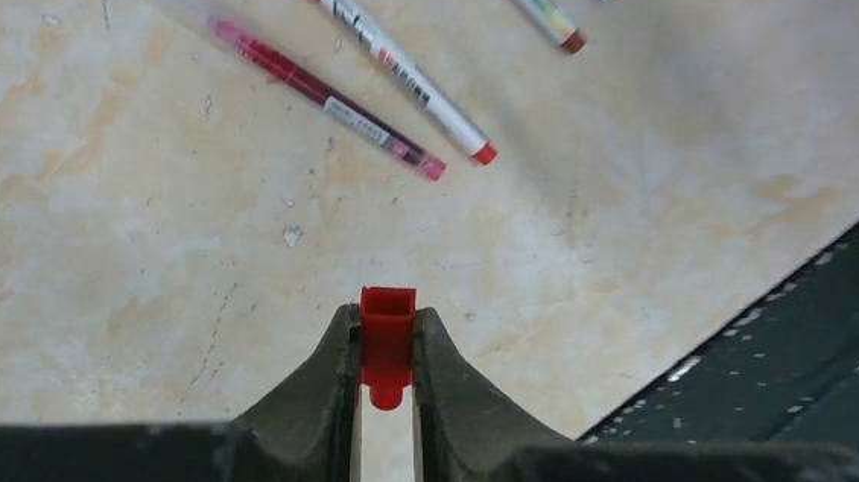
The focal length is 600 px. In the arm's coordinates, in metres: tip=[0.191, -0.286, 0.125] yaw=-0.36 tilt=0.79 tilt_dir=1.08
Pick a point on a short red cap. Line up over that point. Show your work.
Short red cap: at (388, 323)
Going straight down, the gripper lands at: (391, 323)
Offset right in the image ≈ -0.002 m
Offset up in the image ≈ 0.003 m
Image right, in the arm's axes = (cos(yaw), sin(yaw)) = (cos(-0.36), sin(-0.36)) = (0.936, -0.352)
Image up, in the arm's axes = (-sin(yaw), cos(yaw)) = (0.352, 0.936)
Move = offset right × image right + offset up × image up = -0.002 × (0.936, -0.352) + 0.003 × (0.352, 0.936) = (-0.001, 0.004) m
New position = tip + move = (0.191, -0.286) + (-0.001, 0.004) = (0.190, -0.282) m
Distance to move = √((-0.001)² + 0.004²) = 0.004 m
Lined up already (within 0.02 m)? 0.004 < 0.02, so yes
